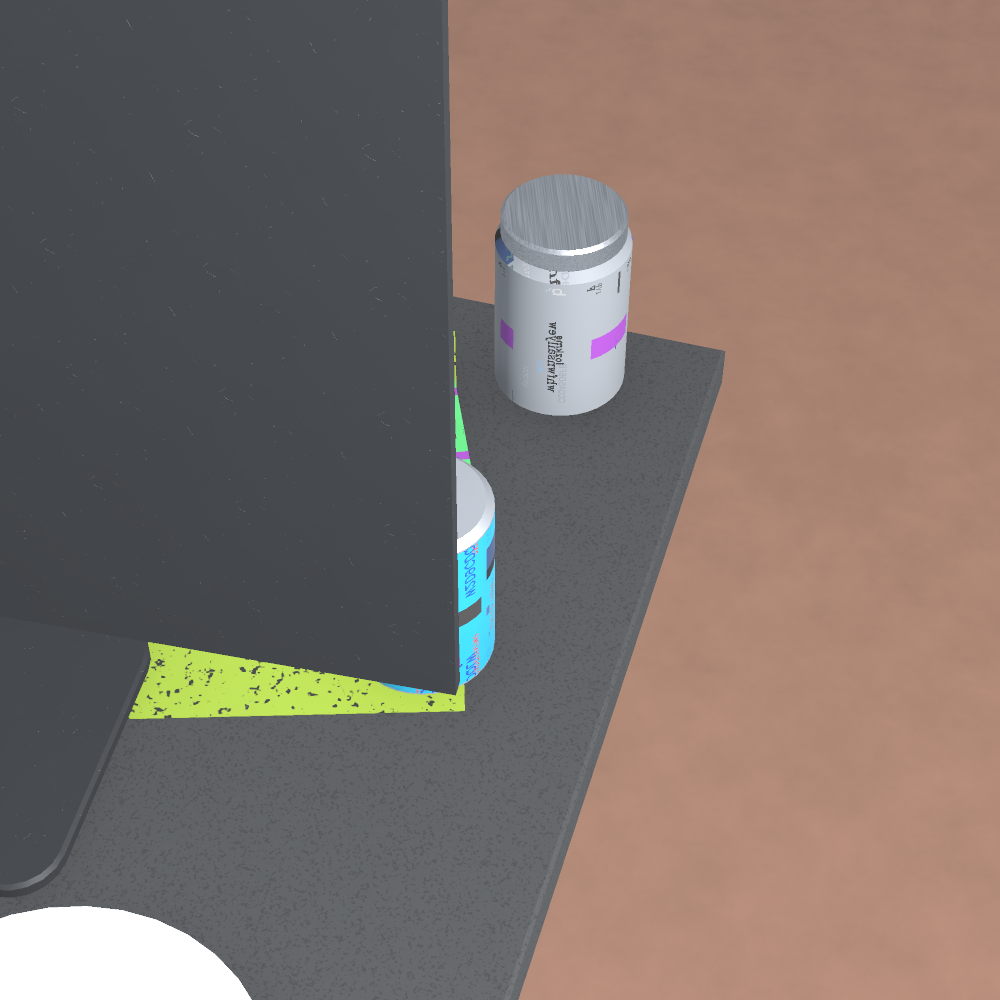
The maximum extent of the jar is roughly 14 centimetres.
The true width of the jar is 7 centimetres.
The range from the camera to the jar is 111 centimetres.
